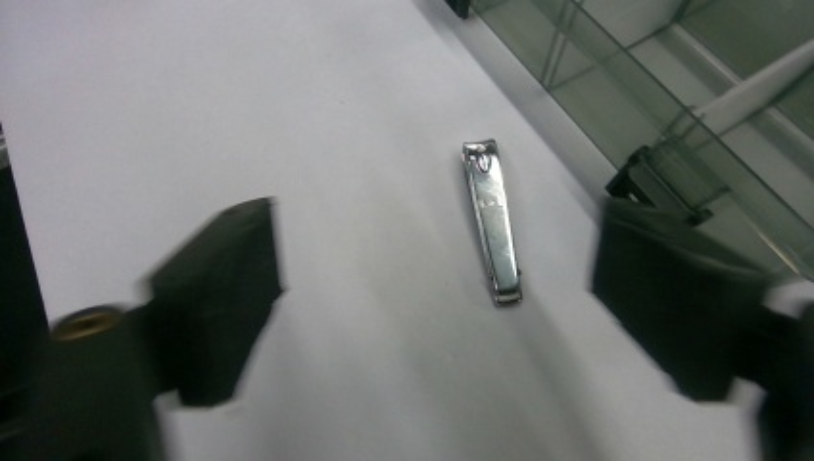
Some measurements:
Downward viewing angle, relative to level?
69°.

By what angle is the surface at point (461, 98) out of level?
0°.

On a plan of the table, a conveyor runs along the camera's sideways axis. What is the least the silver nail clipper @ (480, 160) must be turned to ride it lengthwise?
81°.

